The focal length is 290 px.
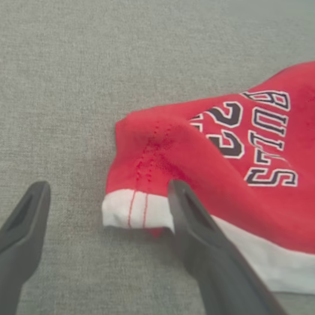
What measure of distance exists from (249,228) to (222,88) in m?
0.125

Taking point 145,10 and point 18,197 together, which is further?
point 145,10

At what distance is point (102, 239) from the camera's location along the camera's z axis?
0.135 meters

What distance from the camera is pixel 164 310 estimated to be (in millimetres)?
129

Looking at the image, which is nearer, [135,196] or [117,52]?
[135,196]

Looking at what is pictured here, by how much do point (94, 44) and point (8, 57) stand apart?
0.202 feet

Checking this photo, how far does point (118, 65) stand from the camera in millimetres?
205

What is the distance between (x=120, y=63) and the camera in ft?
0.678

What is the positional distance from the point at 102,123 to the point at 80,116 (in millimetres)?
14

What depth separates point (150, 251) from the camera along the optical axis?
0.140 meters

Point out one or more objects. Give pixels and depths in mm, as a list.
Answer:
- garment [306, 167]: 169 mm

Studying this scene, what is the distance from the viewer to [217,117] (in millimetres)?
152

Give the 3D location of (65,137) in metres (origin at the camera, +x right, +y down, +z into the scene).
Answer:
(-0.051, -0.011, 0.158)

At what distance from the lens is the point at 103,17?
23.7cm

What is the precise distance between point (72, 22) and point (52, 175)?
5.41 inches

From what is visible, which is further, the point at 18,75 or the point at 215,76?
the point at 215,76

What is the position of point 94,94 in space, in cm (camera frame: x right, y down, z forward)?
(-3.9, -4.0, 18.3)

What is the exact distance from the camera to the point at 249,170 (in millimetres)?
144
